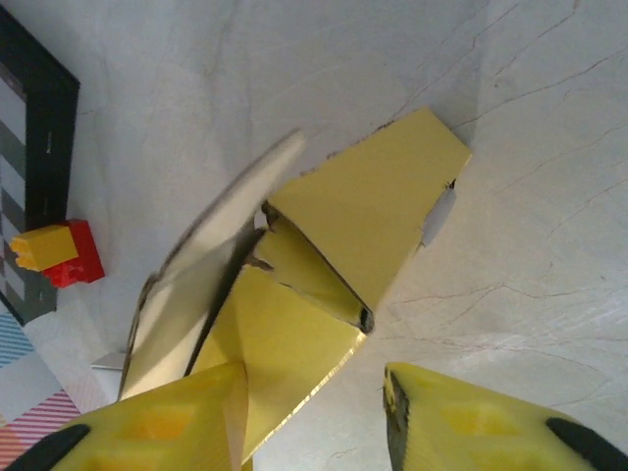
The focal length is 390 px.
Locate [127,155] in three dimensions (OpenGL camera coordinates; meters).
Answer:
(-0.151, 0.067, -0.317)

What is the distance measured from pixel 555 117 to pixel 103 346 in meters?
0.526

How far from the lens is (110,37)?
278 millimetres

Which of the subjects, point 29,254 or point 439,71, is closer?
point 439,71

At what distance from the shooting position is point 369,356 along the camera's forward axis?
25.3 centimetres

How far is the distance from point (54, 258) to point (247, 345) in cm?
35.7

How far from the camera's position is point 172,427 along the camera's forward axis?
0.073 m

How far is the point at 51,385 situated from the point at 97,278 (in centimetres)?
42.6

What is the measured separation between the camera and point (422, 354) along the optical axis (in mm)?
230

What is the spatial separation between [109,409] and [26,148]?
340mm

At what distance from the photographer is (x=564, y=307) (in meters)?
0.178

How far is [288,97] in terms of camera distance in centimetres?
21.7

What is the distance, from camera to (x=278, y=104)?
222 millimetres

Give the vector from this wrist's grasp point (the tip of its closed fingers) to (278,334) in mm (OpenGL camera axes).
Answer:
(-9, 12, 0)

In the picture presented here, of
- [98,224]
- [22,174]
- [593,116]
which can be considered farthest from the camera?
[98,224]

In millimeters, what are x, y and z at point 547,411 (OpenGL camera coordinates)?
(41, -31, -67)

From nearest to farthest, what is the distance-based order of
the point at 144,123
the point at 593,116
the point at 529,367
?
the point at 593,116, the point at 529,367, the point at 144,123

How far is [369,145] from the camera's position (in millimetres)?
131

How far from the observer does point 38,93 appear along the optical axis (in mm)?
295

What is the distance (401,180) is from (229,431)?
0.293 ft

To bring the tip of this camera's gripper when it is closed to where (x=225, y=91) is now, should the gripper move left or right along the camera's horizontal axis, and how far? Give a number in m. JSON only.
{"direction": "left", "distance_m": 0.054}

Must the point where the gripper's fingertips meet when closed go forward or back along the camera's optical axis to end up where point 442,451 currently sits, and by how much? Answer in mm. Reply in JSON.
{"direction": "back", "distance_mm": 37}

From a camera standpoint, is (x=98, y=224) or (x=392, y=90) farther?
(x=98, y=224)

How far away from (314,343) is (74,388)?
0.684 meters

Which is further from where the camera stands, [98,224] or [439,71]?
[98,224]

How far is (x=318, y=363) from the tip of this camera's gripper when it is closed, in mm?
5

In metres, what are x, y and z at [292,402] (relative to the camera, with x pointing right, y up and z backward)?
(-0.004, -0.042, -0.098)
